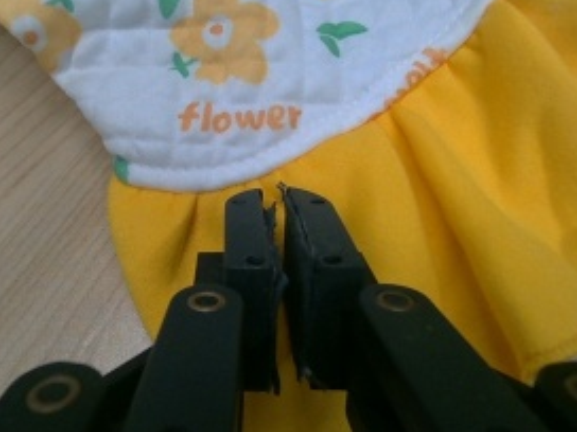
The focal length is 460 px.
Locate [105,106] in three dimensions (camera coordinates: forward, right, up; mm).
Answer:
(116, -49, 29)

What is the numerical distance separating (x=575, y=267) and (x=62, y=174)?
0.13m

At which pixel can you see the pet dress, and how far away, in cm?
(522, 162), 12.9 cm

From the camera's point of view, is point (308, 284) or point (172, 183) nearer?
point (308, 284)

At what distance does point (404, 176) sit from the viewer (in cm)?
12.5

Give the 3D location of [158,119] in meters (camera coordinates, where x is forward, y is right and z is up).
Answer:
(0.117, -0.034, 0.025)

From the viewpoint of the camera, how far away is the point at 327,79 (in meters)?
0.13

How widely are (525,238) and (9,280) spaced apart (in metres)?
0.13

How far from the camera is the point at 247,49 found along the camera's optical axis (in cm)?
12.2

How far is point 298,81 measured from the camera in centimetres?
12.3

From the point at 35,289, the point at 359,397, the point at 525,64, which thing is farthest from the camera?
the point at 525,64

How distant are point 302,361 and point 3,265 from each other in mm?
84

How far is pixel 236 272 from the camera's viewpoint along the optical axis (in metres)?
0.08

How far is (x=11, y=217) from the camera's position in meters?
0.12

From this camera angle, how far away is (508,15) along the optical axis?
0.14 metres

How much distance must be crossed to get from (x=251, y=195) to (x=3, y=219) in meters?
0.07

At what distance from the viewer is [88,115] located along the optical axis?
0.12m

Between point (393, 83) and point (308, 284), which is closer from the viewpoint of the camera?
point (308, 284)
